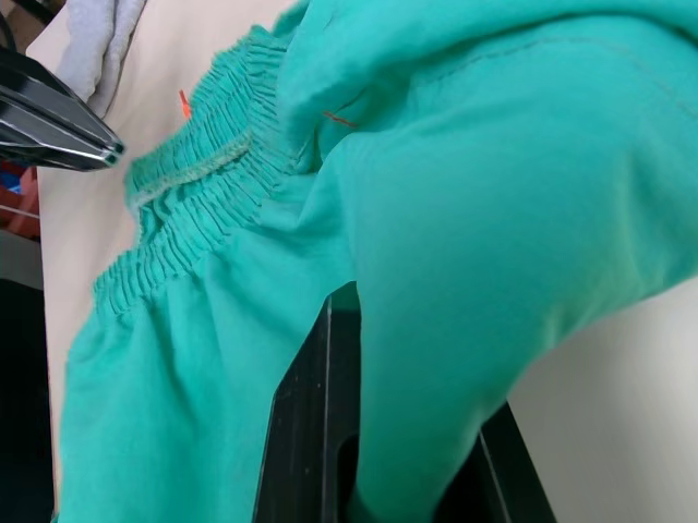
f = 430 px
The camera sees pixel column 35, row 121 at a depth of 136 millimeters.
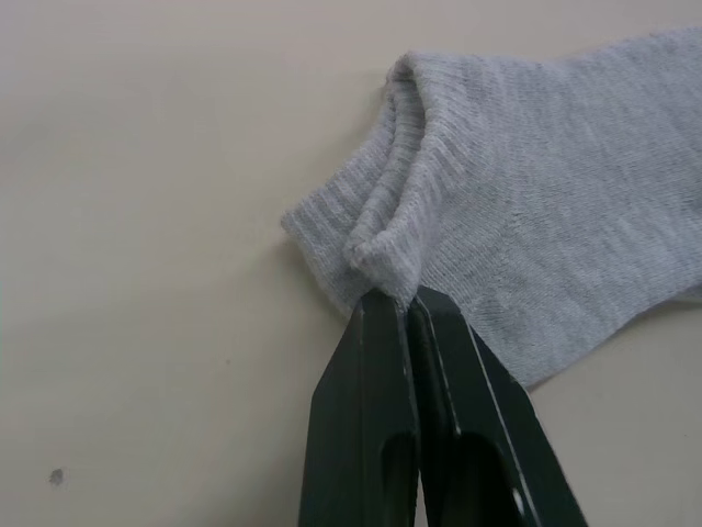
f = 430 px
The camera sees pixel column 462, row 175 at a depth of 101 millimeters.
